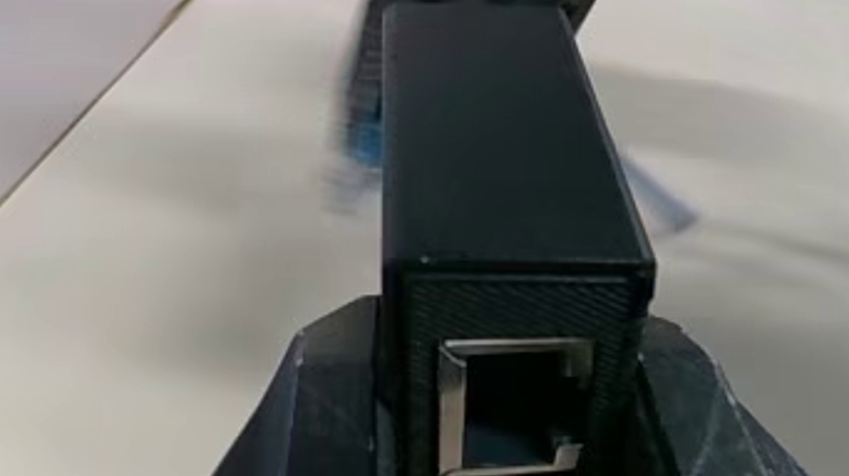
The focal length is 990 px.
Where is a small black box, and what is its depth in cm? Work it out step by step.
Pixel: (522, 271)
Edge pixels: (383, 353), (636, 353)
Apparent span = 636 - 383 = 253 px
Real span ≈ 1.9 cm
Depth = focal length * real span / apparent span = 990 * 1.9 / 253 = 7.4 cm
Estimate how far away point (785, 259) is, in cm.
36.9
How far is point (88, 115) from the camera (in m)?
0.398
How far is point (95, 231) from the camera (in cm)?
34.1
